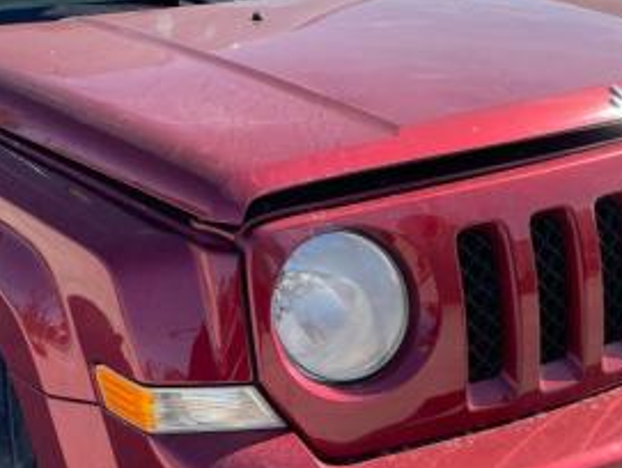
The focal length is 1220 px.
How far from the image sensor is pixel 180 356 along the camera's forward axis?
179 cm

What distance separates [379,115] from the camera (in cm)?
203

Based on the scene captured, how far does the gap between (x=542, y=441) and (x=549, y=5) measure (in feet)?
4.36

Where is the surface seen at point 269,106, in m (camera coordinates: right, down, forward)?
(-0.07, -0.22, 2.07)

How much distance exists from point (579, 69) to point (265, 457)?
100 cm

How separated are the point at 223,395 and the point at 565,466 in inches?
22.8

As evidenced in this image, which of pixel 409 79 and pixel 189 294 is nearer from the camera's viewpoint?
pixel 189 294

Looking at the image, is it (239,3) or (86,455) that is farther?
(239,3)

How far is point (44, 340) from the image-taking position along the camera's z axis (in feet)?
6.39

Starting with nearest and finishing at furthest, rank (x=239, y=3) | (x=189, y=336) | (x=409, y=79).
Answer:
1. (x=189, y=336)
2. (x=409, y=79)
3. (x=239, y=3)

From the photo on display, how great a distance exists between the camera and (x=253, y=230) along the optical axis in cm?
181

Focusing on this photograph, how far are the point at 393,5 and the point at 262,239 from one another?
4.07 ft

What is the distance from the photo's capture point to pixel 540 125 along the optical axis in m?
2.09

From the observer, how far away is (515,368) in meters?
2.04

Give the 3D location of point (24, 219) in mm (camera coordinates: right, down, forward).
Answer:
(-481, -25, 2021)

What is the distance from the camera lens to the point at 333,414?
188cm

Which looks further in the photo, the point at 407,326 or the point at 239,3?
the point at 239,3

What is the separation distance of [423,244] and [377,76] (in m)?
0.43

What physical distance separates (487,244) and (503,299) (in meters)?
0.09

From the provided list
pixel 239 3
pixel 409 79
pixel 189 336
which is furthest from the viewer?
pixel 239 3

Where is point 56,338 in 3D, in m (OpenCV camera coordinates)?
(-0.41, 0.17, 1.93)

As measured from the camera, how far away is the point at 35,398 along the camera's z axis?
199 cm

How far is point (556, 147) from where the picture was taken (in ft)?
6.97
